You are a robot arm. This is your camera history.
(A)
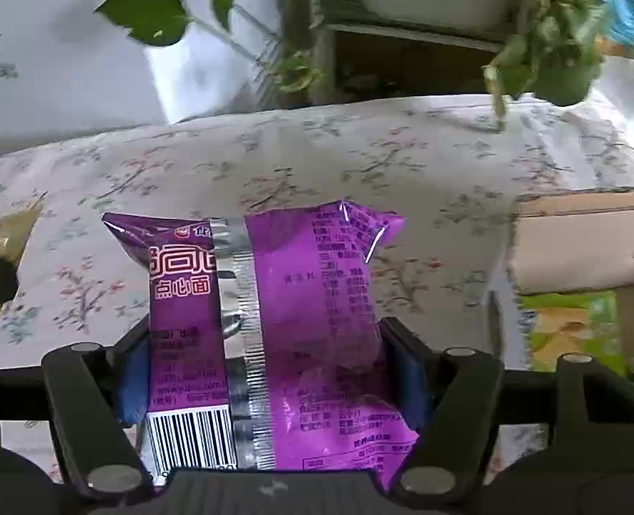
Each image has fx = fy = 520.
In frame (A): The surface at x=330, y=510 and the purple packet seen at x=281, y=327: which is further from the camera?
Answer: purple packet seen at x=281, y=327
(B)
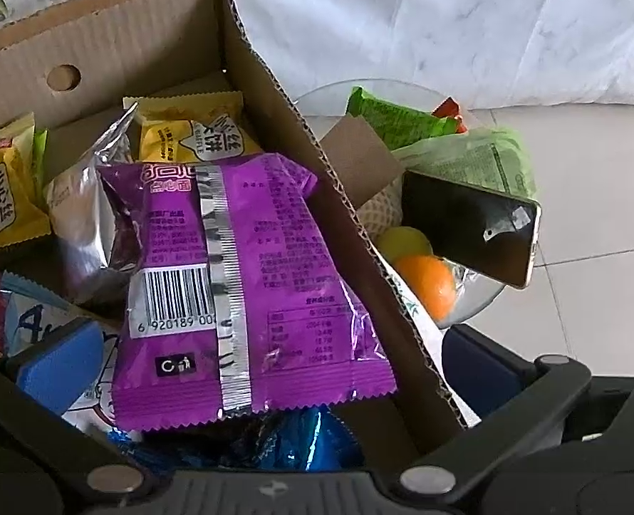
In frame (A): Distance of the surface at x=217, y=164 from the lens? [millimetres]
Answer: 389
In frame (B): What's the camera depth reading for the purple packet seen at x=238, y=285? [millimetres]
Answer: 160
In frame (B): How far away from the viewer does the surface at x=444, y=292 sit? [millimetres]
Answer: 410
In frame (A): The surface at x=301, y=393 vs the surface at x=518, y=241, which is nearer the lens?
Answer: surface at x=301, y=393
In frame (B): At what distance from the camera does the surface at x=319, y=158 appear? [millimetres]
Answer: 218
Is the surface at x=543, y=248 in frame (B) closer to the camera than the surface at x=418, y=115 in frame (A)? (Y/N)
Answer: N
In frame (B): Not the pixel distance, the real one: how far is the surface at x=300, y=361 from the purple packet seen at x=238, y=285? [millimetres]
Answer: 30
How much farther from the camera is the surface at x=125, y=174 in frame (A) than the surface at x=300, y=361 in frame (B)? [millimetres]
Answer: 224
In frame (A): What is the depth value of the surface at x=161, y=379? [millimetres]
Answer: 109
